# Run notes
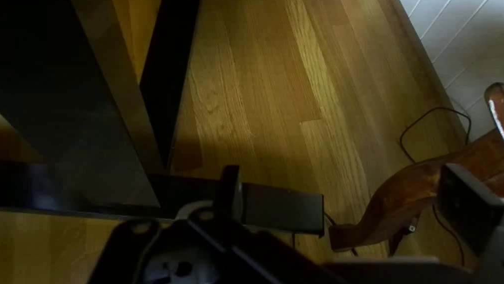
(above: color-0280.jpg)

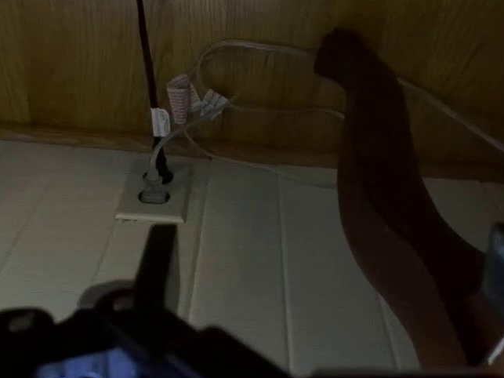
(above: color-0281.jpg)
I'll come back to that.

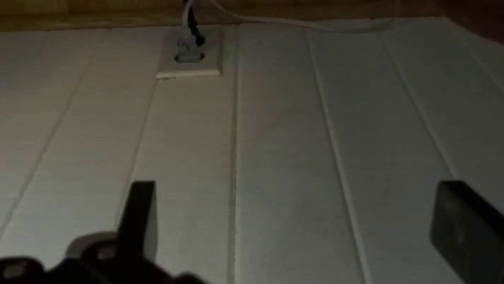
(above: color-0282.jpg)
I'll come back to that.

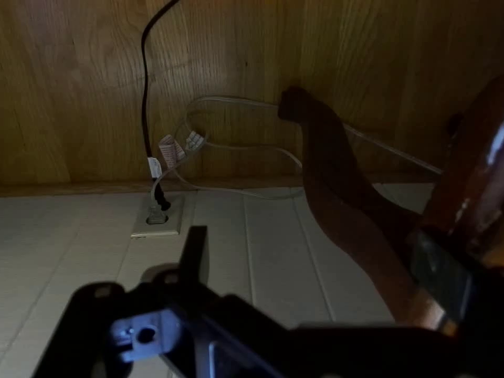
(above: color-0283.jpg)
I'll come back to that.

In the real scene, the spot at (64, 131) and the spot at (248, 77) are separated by 31 cm, point to point.
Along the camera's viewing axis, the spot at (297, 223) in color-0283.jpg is 57 cm out.
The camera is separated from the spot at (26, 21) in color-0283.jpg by 53 cm.
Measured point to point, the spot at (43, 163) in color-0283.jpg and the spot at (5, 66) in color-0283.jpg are 16 cm apart.
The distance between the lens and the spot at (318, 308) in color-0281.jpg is 49 cm.
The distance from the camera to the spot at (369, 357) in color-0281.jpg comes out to 45 cm.
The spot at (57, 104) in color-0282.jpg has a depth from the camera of 49 cm.
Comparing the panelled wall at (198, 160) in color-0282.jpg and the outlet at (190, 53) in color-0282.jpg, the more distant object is the outlet.
